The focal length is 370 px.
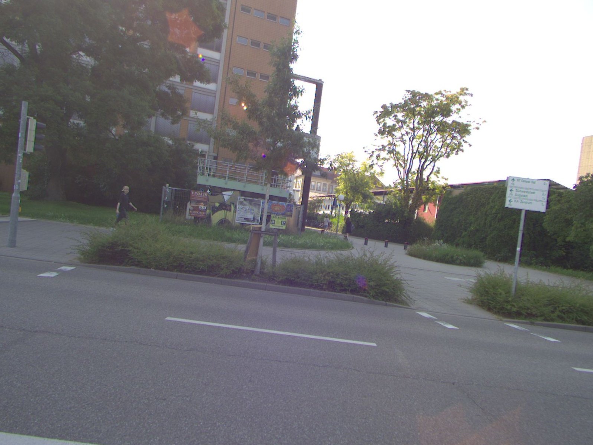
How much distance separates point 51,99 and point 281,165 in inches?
511

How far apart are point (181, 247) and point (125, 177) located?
17581 millimetres

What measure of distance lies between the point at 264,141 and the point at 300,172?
1.22 metres

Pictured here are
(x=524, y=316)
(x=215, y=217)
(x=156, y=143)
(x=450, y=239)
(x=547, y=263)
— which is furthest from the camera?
(x=450, y=239)

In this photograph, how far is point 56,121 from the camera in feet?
55.0

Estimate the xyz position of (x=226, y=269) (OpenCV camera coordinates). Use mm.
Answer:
(-1628, 1055, 8572)

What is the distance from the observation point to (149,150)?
19.2m

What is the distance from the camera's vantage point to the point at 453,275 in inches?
578

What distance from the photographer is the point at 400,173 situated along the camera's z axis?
4282 cm

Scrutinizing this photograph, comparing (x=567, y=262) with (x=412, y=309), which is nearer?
(x=412, y=309)

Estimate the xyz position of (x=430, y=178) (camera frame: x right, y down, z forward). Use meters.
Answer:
(15.83, -4.95, 42.60)

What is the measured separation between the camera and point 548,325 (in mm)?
8300

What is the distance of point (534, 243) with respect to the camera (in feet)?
86.3

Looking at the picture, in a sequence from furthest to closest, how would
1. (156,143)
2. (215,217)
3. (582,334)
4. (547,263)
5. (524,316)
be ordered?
(547,263)
(156,143)
(215,217)
(524,316)
(582,334)

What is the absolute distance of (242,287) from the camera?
324 inches

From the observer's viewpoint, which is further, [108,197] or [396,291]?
[108,197]

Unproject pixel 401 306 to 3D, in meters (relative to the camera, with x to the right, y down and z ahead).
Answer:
(2.40, 1.85, 8.25)

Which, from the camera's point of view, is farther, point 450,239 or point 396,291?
point 450,239

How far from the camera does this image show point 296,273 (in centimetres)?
855

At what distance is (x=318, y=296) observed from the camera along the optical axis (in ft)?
26.8

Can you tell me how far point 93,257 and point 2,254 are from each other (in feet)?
6.59

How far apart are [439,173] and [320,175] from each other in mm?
36775

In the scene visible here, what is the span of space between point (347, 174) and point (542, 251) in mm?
24534
